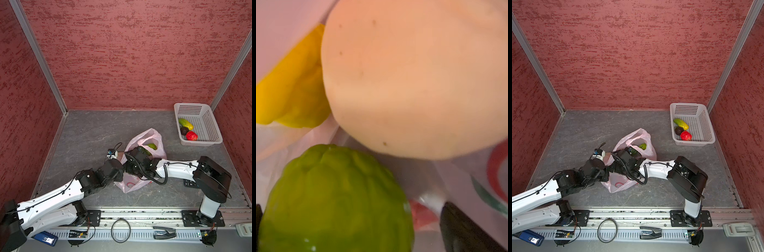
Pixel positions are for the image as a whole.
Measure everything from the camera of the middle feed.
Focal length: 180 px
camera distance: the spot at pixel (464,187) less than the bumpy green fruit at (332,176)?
nope
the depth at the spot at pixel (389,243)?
8.4 centimeters
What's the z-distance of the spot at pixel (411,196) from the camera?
12.4 centimeters
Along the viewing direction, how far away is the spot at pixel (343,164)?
8.6 centimeters
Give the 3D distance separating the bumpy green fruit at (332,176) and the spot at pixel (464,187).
7.1 centimeters
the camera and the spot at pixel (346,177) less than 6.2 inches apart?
yep
